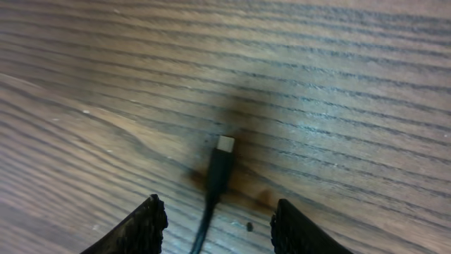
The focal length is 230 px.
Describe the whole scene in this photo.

A brown surface with wavy wood grain fills the view, lit unevenly with some darker shadowed areas. A thin black cable with a pale, squarish tip lies on it near the middle, running down to the bottom edge. Two dark gripper fingertips poke in from the bottom, one on each side of the cable.

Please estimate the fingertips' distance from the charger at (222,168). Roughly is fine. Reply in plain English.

roughly 3 cm

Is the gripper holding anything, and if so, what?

No, nothing is between its fingers.

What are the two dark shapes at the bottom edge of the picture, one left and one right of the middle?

The gripper's fingertips

